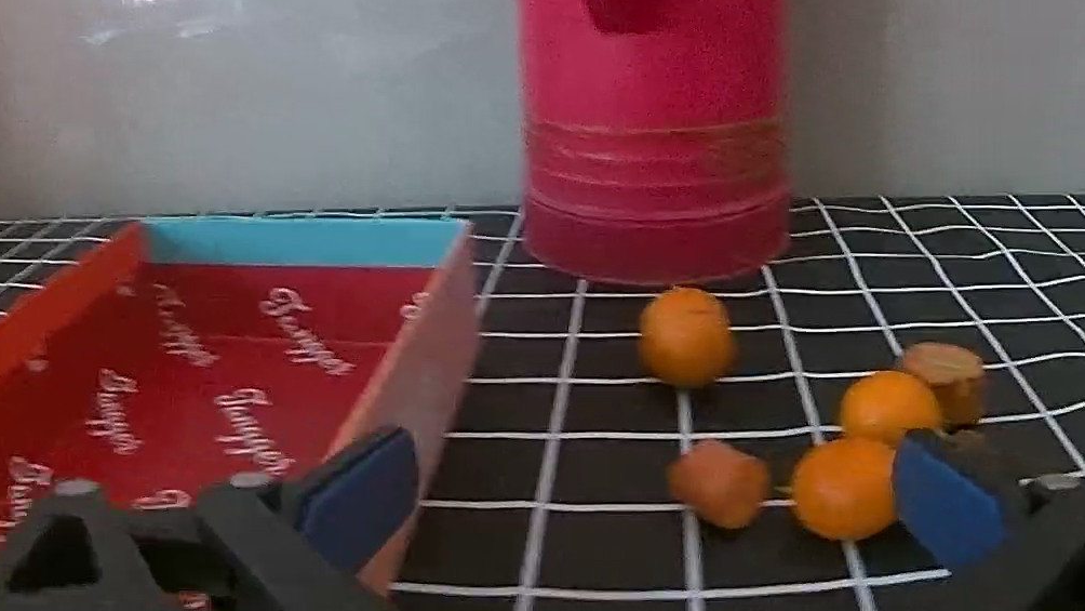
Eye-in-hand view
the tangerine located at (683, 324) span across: 34 mm
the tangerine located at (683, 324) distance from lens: 290 mm
